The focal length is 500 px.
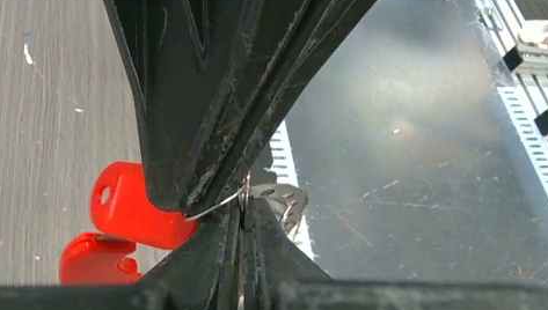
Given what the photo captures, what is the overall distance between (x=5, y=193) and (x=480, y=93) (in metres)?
0.606

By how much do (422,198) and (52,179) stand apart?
0.397m

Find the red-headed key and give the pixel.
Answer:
[133,204]

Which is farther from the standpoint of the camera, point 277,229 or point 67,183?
point 67,183

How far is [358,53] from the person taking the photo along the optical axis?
673 millimetres

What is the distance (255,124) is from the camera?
0.105m

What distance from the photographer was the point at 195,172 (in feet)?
0.351

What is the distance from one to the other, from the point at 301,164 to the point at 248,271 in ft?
1.533

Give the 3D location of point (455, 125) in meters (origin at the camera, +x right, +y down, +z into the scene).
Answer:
(0.235, -0.039, 0.661)

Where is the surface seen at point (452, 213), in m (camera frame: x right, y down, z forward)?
(0.203, 0.066, 0.585)

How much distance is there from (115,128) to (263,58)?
1.460 ft

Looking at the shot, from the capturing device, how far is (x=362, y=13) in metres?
0.104

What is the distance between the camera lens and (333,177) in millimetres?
559

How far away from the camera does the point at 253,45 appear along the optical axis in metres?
0.091

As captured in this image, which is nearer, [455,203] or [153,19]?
[153,19]

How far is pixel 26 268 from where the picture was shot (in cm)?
41.6

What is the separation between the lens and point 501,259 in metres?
0.572

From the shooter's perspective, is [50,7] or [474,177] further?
[474,177]
